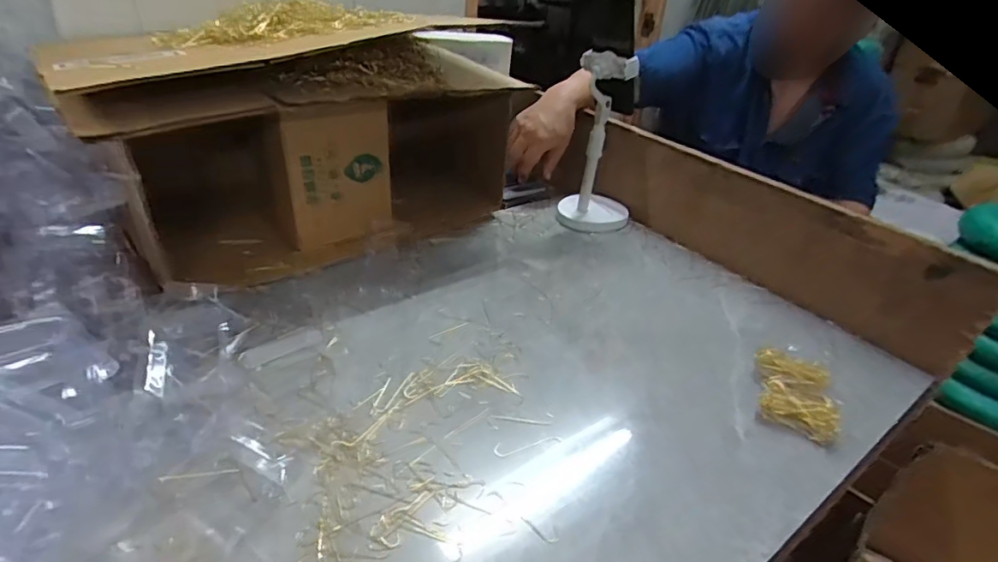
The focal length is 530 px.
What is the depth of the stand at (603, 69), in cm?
84.0
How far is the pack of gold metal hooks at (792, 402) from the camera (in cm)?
54.3
